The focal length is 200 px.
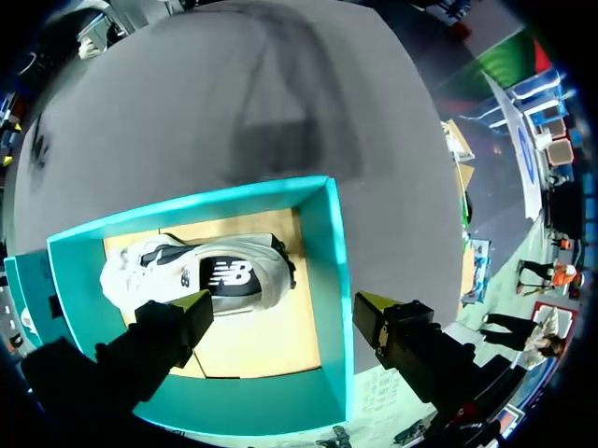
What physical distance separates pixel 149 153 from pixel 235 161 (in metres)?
0.16

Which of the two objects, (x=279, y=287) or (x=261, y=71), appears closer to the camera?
(x=279, y=287)

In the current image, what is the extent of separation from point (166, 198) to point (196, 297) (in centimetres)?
23.3

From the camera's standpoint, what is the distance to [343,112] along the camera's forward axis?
0.29 m

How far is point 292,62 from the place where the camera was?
27.9 cm

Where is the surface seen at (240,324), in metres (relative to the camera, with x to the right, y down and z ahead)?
(-0.078, 0.153, 0.265)

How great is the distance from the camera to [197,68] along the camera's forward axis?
0.26m

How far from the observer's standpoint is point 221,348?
259mm

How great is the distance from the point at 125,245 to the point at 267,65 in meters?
0.40

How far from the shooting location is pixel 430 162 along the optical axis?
31.4cm

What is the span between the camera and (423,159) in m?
0.31

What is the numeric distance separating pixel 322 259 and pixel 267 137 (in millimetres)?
196

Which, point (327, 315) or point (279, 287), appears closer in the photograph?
point (279, 287)

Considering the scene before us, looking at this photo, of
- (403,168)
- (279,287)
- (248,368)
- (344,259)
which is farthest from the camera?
(403,168)

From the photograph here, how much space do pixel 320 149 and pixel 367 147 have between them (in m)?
0.08

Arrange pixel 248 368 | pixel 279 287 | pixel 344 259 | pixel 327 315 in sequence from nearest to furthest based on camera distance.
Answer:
pixel 344 259, pixel 279 287, pixel 327 315, pixel 248 368

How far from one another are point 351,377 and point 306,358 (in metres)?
0.15

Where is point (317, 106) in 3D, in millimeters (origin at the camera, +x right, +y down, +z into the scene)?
(41, -192, 285)

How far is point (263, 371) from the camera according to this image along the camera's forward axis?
0.26 m

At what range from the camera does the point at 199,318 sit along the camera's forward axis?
0.278 ft

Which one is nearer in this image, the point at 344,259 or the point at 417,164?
the point at 344,259

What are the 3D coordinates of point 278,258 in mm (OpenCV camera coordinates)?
(-14, 35, 198)

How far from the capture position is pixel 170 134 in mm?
256
